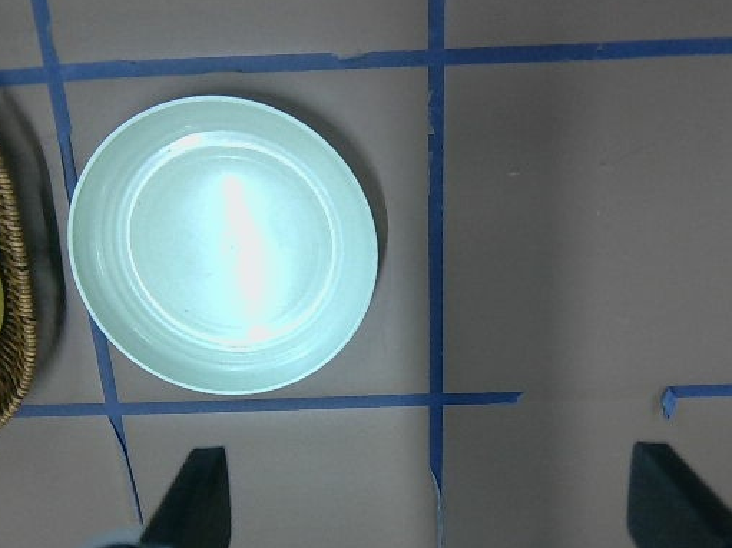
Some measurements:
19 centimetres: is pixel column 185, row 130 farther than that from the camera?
yes
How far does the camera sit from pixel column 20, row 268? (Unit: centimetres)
approximately 42 centimetres
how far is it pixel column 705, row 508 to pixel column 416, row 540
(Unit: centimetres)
approximately 45 centimetres
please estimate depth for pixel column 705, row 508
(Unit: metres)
approximately 0.11 metres
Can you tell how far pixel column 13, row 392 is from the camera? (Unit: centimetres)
approximately 45 centimetres
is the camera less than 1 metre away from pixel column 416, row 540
yes
